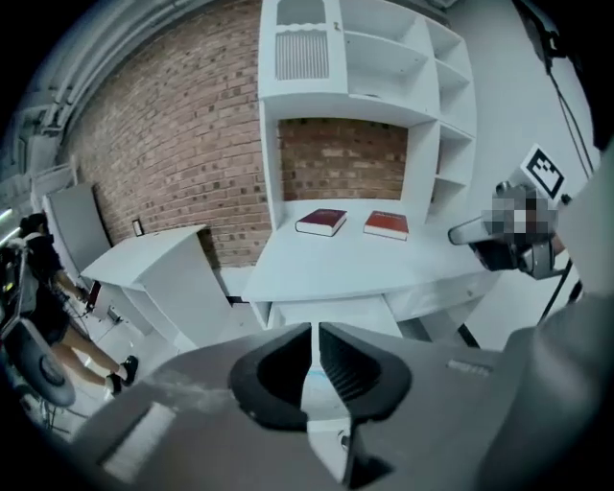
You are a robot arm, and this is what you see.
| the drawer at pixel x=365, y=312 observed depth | 412 mm |
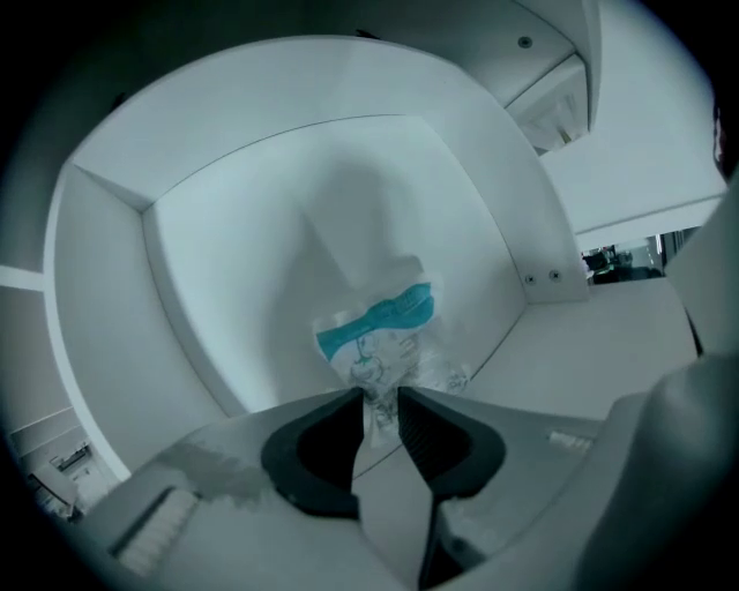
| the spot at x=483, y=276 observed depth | 155 mm |
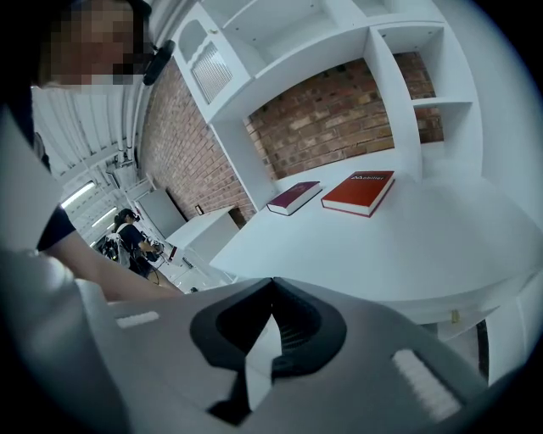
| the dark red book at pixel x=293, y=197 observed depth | 505 mm |
